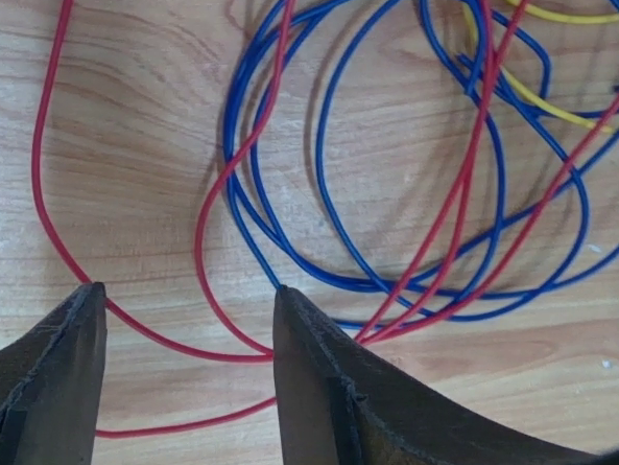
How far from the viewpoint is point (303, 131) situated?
17.7cm

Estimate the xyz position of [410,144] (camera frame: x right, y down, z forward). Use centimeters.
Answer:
(2.6, -2.3, 18.7)

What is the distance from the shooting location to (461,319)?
0.208m

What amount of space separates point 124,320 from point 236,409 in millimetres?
44

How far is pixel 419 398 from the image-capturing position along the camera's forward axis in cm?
9.1

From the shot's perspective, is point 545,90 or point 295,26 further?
point 545,90

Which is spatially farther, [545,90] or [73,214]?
[545,90]

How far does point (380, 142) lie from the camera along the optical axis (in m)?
0.185

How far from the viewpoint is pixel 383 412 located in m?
0.085

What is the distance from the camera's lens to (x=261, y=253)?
0.185 meters

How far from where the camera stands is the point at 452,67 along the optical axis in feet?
0.602

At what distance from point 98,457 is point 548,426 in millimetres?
141

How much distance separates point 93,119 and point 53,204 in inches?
0.94

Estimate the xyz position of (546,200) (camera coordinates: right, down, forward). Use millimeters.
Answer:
(63, -9, 199)

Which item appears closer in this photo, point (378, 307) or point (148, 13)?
point (148, 13)

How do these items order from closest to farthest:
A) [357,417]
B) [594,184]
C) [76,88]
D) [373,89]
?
[357,417], [76,88], [373,89], [594,184]

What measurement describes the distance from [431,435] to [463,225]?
0.391 ft

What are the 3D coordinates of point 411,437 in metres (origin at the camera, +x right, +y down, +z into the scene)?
(0.011, 0.022, 0.077)

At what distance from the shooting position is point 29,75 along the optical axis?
0.501ft

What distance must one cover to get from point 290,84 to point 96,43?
1.94 inches

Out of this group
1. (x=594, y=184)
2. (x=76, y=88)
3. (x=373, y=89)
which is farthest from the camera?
(x=594, y=184)

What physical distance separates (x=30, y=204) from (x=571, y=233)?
0.152 meters

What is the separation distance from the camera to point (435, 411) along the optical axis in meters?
0.087
